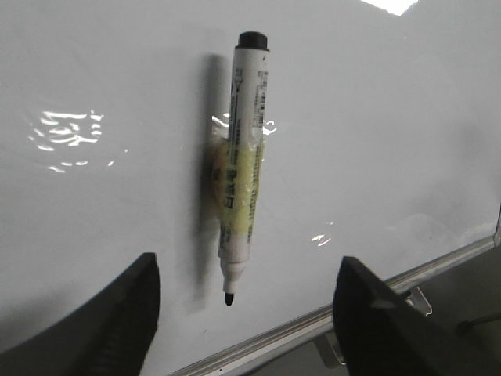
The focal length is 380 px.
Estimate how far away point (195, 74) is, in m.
0.167
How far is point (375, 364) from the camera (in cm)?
8.6
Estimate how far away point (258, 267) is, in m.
0.211
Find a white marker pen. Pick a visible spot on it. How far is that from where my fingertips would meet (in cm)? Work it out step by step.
Where the fingertips would meet: pixel (249, 282), depth: about 11.6 cm
White marker pen: pixel (244, 152), depth: about 16.6 cm
Forward = object depth - fingertip depth = 16.6 - 11.6 = 5.0 cm
Right of the fingertips: about -0.2 cm
Down from the fingertips: about -4.2 cm
Distance = sqrt(forward^2 + right^2 + down^2) = sqrt(5.0^2 + (-0.2)^2 + (-4.2)^2) = 6.5 cm
